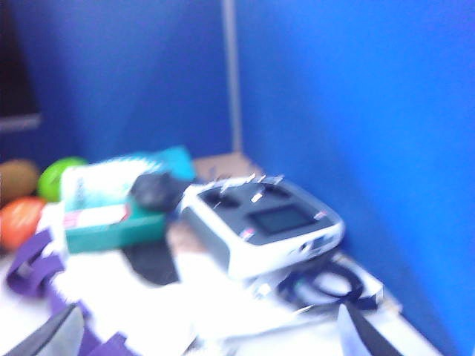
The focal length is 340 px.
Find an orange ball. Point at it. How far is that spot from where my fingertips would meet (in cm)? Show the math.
Where the fingertips would meet: at (210, 308), depth: about 9.6 cm
Orange ball: at (20, 215), depth: about 46.7 cm
Ahead = object depth - fingertip depth = 46.7 - 9.6 = 37.1 cm
Right of the fingertips: about -29.6 cm
Down from the fingertips: about 1.6 cm
Distance = sqrt(ahead^2 + right^2 + down^2) = sqrt(37.1^2 + (-29.6)^2 + 1.6^2) = 47.5 cm
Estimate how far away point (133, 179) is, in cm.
46.0
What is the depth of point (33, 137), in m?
0.638
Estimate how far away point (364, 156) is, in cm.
37.5
